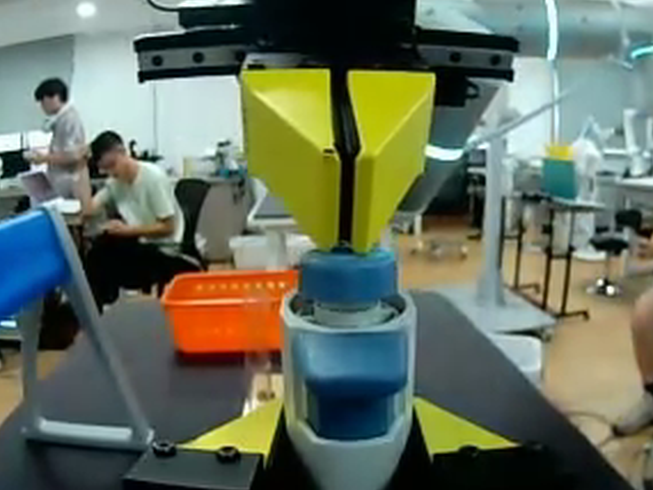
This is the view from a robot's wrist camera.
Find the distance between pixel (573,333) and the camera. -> roughly 8.4 feet
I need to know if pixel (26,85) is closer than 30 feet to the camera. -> yes
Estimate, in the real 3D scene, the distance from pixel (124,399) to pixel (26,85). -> roughly 20.4 feet
